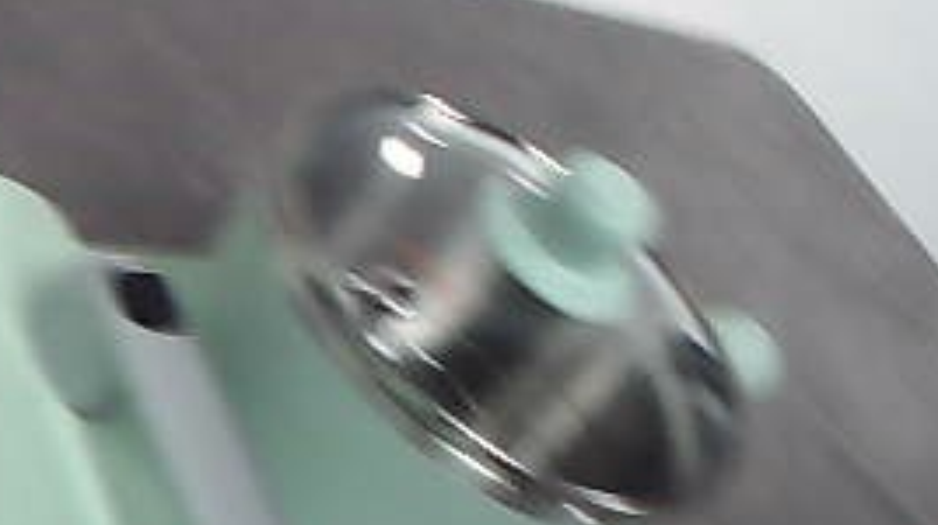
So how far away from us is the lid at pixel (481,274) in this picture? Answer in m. The camera is 0.43 m from the lid at pixel (481,274).
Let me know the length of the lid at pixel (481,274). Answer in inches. around 6 in
